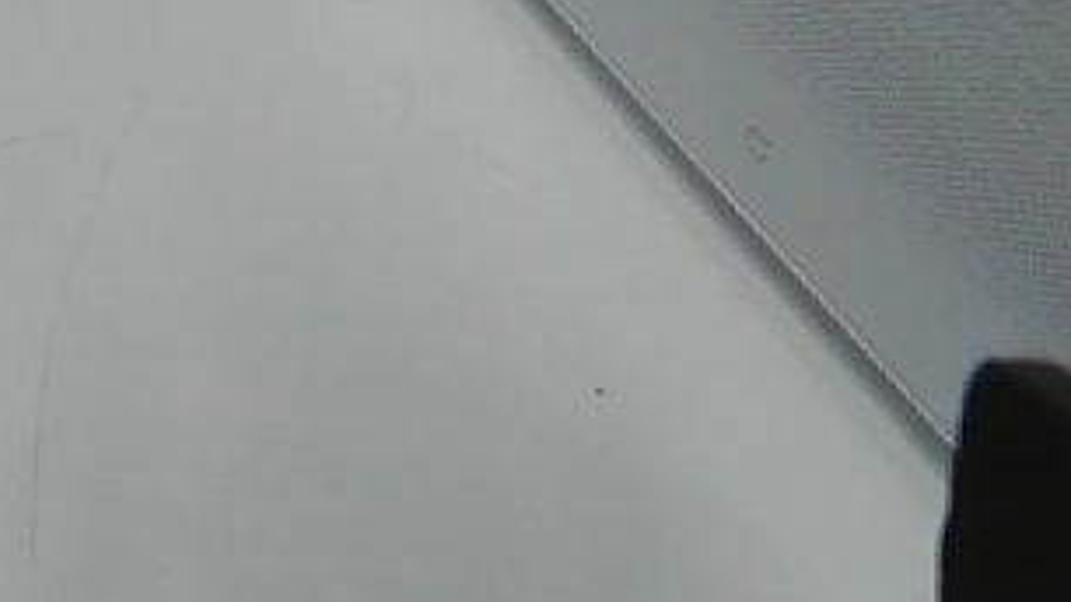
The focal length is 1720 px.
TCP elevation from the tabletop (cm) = 25.2
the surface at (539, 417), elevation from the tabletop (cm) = 0.0
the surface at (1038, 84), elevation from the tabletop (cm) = 11.3
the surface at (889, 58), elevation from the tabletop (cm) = 8.9
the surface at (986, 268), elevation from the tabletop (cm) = 6.1
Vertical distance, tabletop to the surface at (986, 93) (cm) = 10.1
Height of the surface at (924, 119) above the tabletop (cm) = 8.2
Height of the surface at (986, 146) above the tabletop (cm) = 9.0
